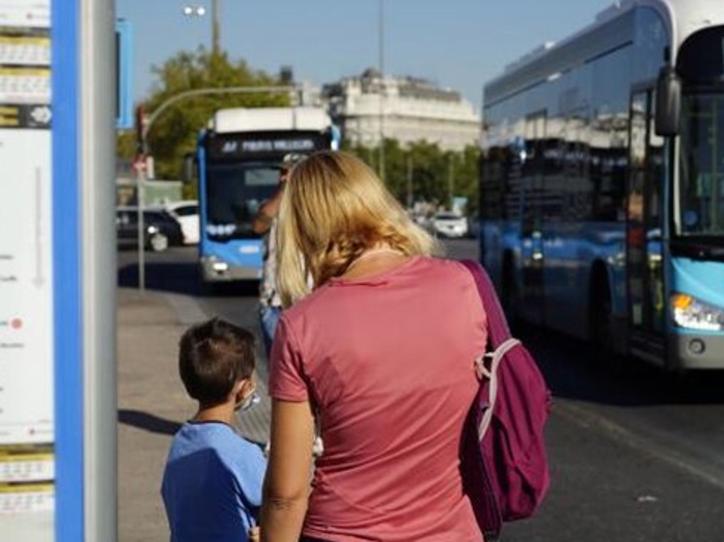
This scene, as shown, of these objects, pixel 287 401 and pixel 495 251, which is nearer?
pixel 287 401

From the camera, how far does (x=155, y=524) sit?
904cm

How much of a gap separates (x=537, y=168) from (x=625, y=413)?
6965mm

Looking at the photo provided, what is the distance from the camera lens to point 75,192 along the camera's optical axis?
12.3 ft

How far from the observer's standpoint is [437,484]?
380cm

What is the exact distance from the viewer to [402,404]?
3732mm

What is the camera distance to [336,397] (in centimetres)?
371

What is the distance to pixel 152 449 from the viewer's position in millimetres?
12039

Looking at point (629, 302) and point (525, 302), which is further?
point (525, 302)

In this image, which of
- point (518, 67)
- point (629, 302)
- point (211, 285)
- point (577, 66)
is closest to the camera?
point (629, 302)

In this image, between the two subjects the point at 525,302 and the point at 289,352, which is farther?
the point at 525,302

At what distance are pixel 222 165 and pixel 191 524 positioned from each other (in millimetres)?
28349

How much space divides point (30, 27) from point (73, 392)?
2.47 ft

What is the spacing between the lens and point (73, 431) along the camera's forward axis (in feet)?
12.4

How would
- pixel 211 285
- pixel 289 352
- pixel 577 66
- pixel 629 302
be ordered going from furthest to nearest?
pixel 211 285, pixel 577 66, pixel 629 302, pixel 289 352

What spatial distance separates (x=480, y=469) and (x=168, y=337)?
19467 millimetres

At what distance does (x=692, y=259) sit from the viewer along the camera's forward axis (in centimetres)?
1425

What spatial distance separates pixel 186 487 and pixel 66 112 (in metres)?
1.16

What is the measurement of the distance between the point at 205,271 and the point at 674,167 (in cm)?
1878

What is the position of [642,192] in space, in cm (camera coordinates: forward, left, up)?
(1527, -235, 66)

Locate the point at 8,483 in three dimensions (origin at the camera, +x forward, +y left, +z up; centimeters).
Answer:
(374, 73, -44)

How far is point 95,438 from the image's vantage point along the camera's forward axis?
12.5 ft

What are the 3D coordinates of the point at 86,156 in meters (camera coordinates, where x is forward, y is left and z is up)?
(3.77, 0.57, 0.24)
